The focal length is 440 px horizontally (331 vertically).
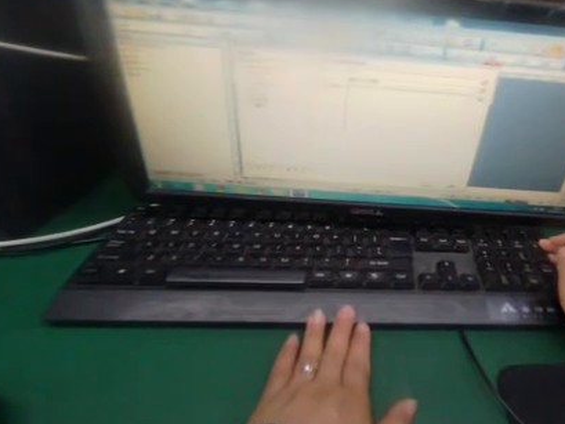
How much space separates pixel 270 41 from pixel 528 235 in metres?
0.361

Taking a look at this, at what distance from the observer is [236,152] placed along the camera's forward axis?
41.6 cm

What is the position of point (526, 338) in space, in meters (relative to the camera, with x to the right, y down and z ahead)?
(0.209, 0.149, 0.366)

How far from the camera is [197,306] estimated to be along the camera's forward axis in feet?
1.373

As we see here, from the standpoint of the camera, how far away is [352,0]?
28.9 cm

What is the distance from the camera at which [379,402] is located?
335mm

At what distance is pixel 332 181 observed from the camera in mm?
421

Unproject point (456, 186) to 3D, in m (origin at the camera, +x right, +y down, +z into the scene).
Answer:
(0.162, -0.029, 0.393)

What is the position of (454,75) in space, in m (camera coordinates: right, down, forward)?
(0.131, -0.142, 0.310)

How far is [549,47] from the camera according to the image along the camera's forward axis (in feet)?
0.893

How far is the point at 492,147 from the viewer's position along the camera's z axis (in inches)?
16.62

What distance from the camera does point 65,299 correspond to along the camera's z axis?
1.456ft

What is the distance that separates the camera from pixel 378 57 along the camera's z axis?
0.314 metres
